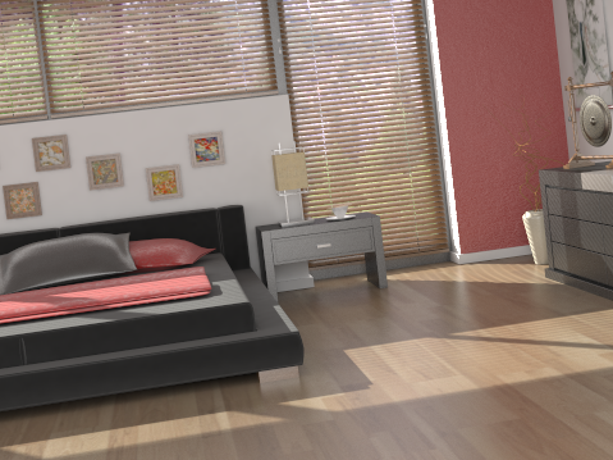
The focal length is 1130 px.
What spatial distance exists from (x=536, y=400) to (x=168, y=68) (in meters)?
4.04

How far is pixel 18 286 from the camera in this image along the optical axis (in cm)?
599

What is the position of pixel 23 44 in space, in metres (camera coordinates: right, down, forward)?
(-1.73, -1.14, 7.01)

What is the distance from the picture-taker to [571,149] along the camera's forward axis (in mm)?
7269

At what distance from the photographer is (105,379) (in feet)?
14.8

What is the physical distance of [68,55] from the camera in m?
7.11

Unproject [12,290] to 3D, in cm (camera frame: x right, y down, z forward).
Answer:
(-151, 31, 598)

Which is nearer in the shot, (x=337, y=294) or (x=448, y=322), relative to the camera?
(x=448, y=322)

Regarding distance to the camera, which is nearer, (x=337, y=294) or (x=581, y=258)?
(x=581, y=258)

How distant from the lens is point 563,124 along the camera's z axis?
288 inches

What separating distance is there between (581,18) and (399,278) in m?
1.93

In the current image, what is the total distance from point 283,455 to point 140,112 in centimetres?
369

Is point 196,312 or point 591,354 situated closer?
point 591,354

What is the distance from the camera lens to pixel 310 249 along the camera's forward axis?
6.61m

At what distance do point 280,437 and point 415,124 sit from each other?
3930mm

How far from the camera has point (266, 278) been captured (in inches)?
259

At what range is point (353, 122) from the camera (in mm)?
7313

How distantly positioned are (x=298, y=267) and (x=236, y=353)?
2.52 m

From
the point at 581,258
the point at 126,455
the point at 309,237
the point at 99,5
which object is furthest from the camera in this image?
the point at 99,5

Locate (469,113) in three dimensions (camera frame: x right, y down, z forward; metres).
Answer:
(1.04, -0.75, 7.22)

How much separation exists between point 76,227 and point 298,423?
10.3 ft

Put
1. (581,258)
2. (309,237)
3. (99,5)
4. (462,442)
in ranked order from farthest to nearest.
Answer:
(99,5), (309,237), (581,258), (462,442)

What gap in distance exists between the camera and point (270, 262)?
658 centimetres
